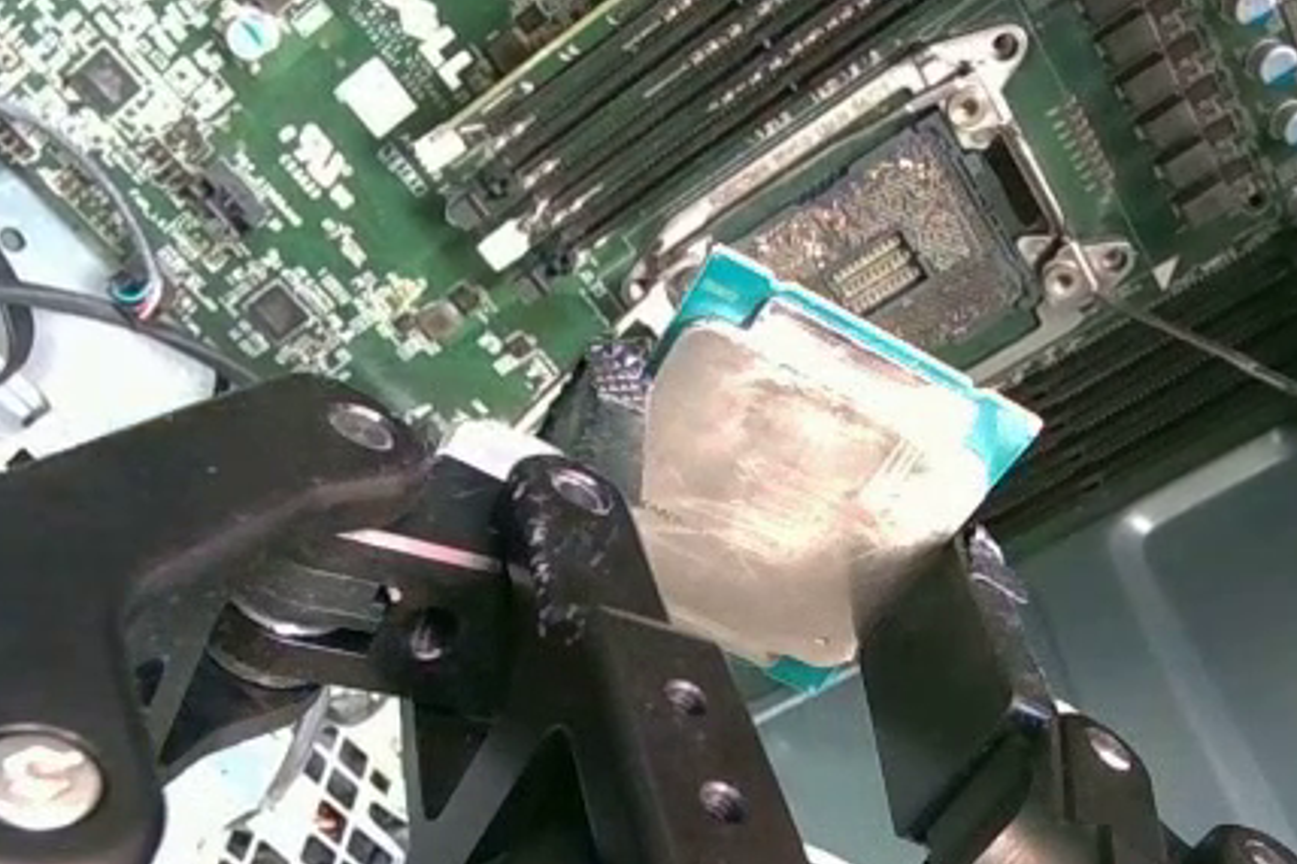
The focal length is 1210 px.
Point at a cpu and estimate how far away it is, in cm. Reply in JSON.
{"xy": [798, 507], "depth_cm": 14.7}
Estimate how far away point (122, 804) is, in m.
0.062
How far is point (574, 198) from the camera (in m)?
0.266
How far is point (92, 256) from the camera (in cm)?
28.8
